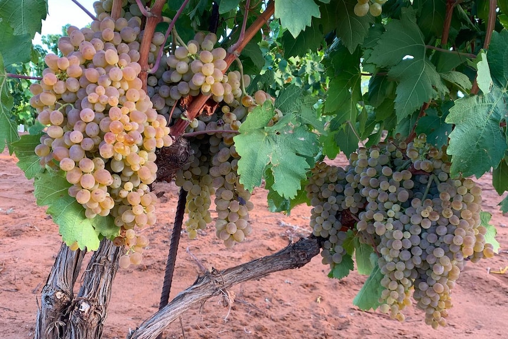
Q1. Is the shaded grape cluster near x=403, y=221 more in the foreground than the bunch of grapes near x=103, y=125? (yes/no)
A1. No

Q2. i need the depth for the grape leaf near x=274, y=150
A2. Maybe 76.0 centimetres.

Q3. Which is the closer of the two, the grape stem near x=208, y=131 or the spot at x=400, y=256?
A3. The grape stem near x=208, y=131, it seems.

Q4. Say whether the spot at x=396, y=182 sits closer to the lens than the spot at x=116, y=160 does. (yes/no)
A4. No

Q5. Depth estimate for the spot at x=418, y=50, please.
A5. Roughly 97.0 centimetres.

